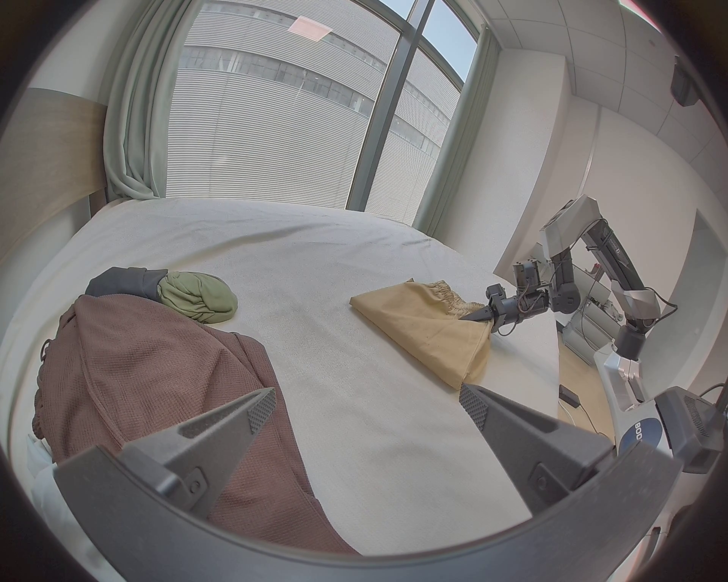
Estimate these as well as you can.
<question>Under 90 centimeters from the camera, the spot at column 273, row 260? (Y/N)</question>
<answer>Y</answer>
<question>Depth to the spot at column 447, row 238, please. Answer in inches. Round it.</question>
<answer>about 81 inches</answer>
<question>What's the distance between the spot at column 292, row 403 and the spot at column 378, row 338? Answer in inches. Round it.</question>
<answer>about 7 inches</answer>
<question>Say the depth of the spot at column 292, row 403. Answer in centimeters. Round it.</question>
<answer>about 20 centimeters</answer>
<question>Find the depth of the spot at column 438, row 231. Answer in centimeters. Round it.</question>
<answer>about 204 centimeters</answer>
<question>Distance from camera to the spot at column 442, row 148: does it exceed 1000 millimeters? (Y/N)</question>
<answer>Y</answer>
